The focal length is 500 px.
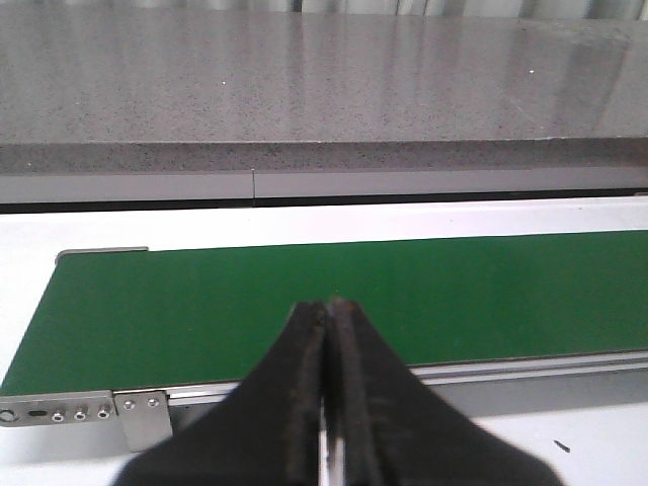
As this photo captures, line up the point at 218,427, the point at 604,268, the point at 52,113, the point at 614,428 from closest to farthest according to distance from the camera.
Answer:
the point at 218,427 < the point at 614,428 < the point at 604,268 < the point at 52,113

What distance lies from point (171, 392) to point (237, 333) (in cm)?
6.3

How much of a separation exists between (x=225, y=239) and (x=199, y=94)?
23.4 cm

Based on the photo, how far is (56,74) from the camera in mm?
733

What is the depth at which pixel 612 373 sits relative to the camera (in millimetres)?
393

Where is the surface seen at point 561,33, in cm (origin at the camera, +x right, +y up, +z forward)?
(49.3, 38.9, 104.4)

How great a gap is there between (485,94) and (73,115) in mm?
564

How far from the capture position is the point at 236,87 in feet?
2.38

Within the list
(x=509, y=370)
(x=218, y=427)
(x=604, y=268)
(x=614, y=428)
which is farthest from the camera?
(x=604, y=268)

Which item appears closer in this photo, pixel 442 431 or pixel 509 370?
pixel 442 431

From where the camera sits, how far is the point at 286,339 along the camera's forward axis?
0.315 feet

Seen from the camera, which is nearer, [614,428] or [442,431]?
[442,431]

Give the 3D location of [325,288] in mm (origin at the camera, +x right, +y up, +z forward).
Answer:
(1, -59, 429)

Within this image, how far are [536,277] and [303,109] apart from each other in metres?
0.37

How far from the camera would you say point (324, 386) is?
0.10 metres

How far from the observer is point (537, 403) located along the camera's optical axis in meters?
0.42

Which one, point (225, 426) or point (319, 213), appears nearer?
point (225, 426)

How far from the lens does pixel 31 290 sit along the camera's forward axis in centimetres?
50.6

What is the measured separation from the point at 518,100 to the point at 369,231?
1.026 ft

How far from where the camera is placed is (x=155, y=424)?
0.36m

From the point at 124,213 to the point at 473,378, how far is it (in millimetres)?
455

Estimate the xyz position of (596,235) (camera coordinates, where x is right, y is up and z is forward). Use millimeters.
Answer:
(273, -15, 503)

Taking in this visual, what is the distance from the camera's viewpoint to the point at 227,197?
639 mm
